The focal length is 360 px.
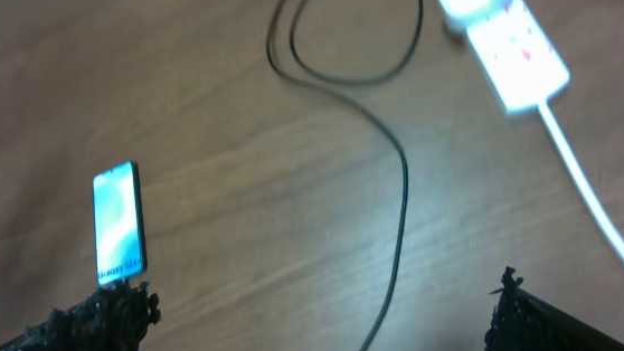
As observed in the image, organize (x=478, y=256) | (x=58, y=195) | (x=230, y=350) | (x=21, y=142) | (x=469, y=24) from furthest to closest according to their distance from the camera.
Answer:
(x=21, y=142) > (x=58, y=195) > (x=230, y=350) > (x=469, y=24) > (x=478, y=256)

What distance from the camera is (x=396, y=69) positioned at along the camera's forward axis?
41.9 cm

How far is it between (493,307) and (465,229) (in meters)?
0.074

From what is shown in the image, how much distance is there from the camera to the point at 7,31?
2.193ft

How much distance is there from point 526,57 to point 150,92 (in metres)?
0.495

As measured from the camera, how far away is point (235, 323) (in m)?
0.407

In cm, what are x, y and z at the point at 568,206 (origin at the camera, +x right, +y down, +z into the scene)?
(23.6, 2.8, 32.5)

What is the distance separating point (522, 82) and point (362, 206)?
0.656 feet

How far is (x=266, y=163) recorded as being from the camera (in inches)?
17.57

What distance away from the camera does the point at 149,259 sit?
46.9cm

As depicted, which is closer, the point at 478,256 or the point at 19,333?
the point at 478,256

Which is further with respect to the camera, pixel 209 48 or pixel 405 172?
pixel 209 48

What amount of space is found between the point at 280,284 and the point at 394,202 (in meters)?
0.153

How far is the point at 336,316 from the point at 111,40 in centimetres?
57.3

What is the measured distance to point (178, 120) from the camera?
51.5cm

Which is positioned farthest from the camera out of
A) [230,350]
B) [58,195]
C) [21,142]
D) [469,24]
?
[21,142]

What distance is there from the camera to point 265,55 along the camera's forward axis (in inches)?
19.34

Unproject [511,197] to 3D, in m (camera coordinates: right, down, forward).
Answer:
(0.193, 0.021, 0.344)

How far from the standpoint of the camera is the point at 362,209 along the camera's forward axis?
1.281 feet

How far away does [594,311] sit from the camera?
29.9cm

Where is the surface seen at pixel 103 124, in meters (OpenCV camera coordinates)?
(-0.321, -0.079, 0.565)

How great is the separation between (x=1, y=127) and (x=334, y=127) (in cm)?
62.1

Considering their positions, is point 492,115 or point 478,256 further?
point 492,115
